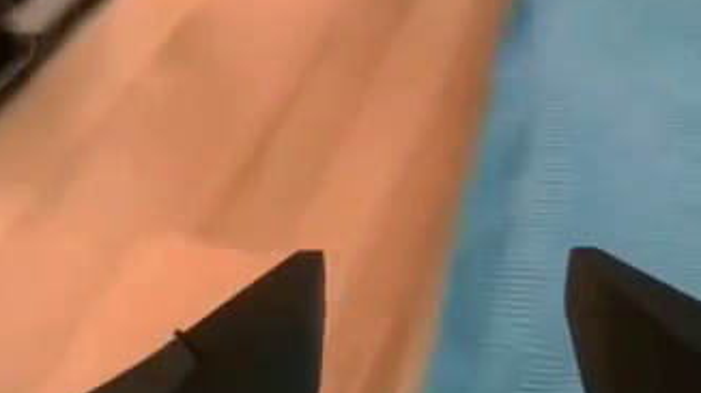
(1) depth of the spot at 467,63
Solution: 10.2 in
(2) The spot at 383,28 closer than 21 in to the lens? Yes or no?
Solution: yes
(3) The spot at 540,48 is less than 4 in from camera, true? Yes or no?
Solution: no
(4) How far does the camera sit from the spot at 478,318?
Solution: 7.4 in
